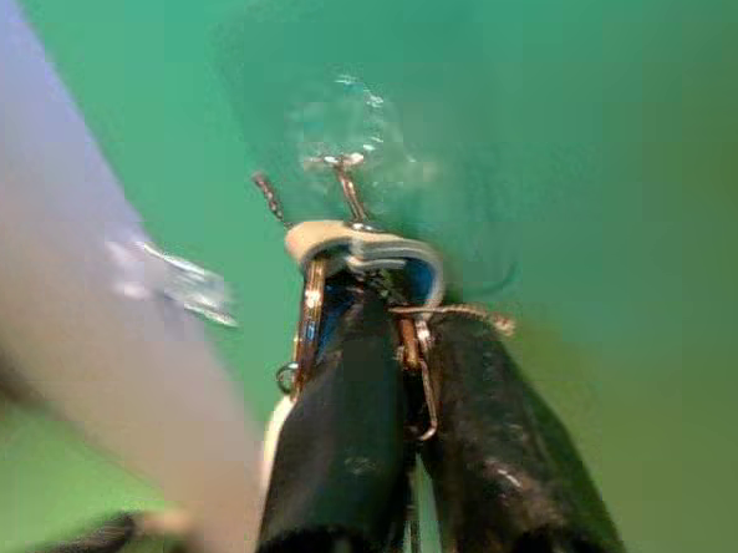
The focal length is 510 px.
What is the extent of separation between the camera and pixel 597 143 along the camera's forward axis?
0.071m

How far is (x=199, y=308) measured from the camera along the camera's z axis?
6.58 inches

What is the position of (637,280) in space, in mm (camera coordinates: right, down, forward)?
(42, 1, 79)

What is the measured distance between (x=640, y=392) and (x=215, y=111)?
9.9cm

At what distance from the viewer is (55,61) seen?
5.18 inches

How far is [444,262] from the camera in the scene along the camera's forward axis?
3.72 inches

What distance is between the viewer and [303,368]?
0.090 m

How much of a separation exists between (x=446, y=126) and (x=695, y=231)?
0.039m

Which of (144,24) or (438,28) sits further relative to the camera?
(144,24)

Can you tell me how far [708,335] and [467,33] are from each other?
58mm

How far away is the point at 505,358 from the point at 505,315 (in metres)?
0.014

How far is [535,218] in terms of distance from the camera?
0.268 ft

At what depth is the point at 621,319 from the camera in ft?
0.272

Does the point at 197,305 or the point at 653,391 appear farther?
the point at 197,305

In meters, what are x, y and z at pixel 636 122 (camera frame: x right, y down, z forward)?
(0.036, -0.020, 0.067)

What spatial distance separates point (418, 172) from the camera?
0.290 ft

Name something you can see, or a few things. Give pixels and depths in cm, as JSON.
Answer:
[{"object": "keys", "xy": [310, 309], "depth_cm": 9.5}, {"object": "hook", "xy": [345, 182], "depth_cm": 9.8}]

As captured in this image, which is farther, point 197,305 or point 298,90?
point 197,305
